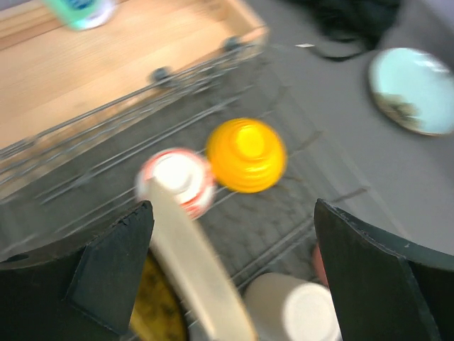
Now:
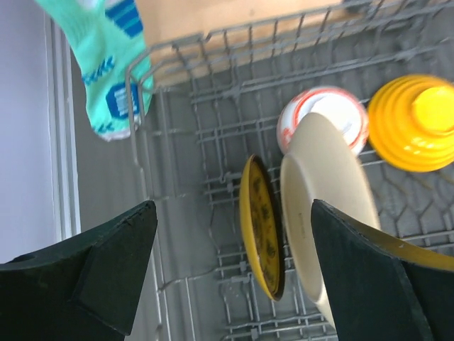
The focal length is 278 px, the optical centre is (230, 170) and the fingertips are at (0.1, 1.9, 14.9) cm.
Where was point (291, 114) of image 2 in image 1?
[143, 181]
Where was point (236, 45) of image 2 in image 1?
[69, 138]
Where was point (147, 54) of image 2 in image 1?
out of view
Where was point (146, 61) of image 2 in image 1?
out of view
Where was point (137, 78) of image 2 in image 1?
out of view
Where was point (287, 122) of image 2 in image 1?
[142, 190]
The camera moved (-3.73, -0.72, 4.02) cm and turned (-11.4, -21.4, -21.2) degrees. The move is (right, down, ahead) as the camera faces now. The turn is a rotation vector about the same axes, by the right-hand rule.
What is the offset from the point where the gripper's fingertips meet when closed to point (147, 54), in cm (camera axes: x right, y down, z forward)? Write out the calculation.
In image 1: out of view, so can't triangulate
Depth by eye ≈ 31.8 cm
Right of the camera = (x - centre x) * depth / focal length = (147 - 230) * 31.8 / 278 = -9.5 cm
Down from the camera = (y - centre y) * depth / focal length = (54 - 170) * 31.8 / 278 = -13.3 cm
From the fingertips = (right, down, depth) - fingertips = (-9.5, -13.3, 31.8) - (0.1, 1.9, 14.9) = (-9.6, -15.2, 16.9) cm
Is that point where the fingertips would close? no
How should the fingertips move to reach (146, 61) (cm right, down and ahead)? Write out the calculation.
In image 1: out of view, so can't triangulate
Depth by eye ≈ 33.3 cm
Right of the camera ≈ -10.2 cm
Down from the camera ≈ -13.2 cm
From the fingertips = (right, down, depth) - fingertips = (-10.2, -13.2, 33.3) - (0.1, 1.9, 14.9) = (-10.3, -15.1, 18.4) cm
Is that point where the fingertips would close? no
